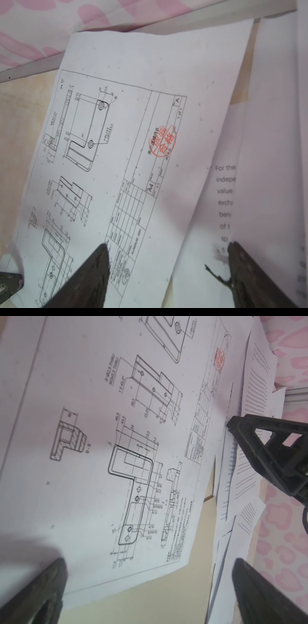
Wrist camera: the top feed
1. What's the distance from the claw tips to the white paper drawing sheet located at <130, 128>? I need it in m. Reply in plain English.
Distance from the fingertips to the white paper drawing sheet located at <130, 128>: 0.091 meters.
